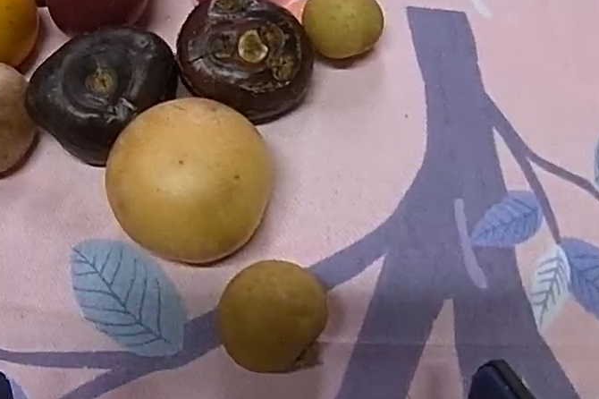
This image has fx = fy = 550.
If you had to point to where the round tan fruit at pixel (188, 174) isn't, would you point right or left of centre?
A. left
B. right
Answer: B. right
To put the round tan fruit at pixel (188, 174) at the image centre by sliding the object itself, should it move right or left?
A. right
B. left
Answer: A. right
